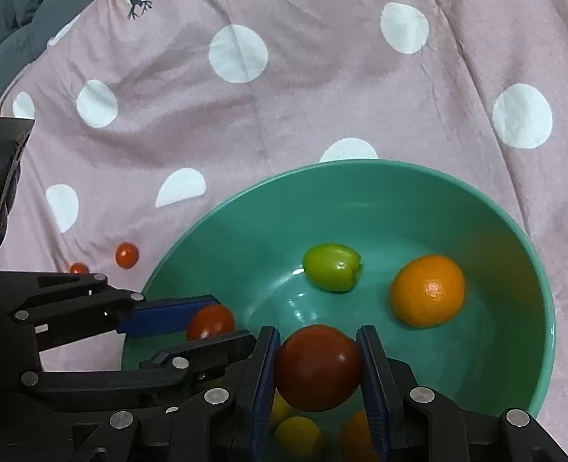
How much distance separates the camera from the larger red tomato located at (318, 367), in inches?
The larger red tomato located at (318, 367) sits about 3.7 inches away.
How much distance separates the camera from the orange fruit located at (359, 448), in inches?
The orange fruit located at (359, 448) sits about 4.5 inches away.
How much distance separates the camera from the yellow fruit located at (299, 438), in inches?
The yellow fruit located at (299, 438) sits about 5.4 inches away.
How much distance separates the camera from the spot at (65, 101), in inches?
The spot at (65, 101) sits about 14.0 inches away.
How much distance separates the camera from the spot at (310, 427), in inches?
The spot at (310, 427) sits about 5.6 inches away.
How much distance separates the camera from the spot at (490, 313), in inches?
The spot at (490, 313) sits about 5.7 inches away.
